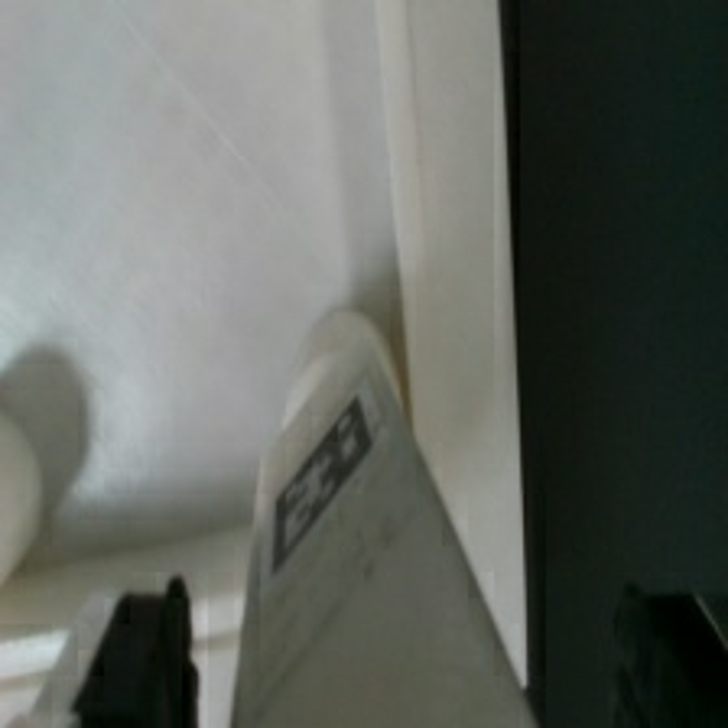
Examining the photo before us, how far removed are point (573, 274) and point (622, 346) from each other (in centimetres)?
2.1

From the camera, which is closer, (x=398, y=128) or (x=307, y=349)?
(x=398, y=128)

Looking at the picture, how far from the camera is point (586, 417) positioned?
0.16 m

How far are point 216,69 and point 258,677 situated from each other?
0.340 feet

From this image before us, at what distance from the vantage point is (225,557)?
15.3cm

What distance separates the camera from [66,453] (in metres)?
0.16

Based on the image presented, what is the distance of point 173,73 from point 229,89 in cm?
1.5

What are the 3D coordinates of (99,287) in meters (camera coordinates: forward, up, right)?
(0.152, 0.012, -0.080)

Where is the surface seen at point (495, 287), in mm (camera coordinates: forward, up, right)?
(125, 10, 31)

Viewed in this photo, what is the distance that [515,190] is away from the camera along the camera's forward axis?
0.491 ft

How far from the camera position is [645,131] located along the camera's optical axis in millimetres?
148

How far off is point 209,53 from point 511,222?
9.0 centimetres

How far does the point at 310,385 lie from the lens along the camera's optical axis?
0.13 metres

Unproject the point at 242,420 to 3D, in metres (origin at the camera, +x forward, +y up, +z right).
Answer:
(0.159, -0.011, -0.039)

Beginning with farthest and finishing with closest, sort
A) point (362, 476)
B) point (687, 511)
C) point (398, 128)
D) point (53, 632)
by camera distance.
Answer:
1. point (687, 511)
2. point (53, 632)
3. point (398, 128)
4. point (362, 476)

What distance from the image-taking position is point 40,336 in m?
0.15

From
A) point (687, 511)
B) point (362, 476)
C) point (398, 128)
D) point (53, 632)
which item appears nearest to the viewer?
point (362, 476)

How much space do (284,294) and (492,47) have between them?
7.0 centimetres

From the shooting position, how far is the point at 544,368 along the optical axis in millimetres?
158

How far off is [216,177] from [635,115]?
120 mm

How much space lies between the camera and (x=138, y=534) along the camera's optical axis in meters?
0.17

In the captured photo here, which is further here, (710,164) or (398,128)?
(710,164)

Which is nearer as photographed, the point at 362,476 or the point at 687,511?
the point at 362,476
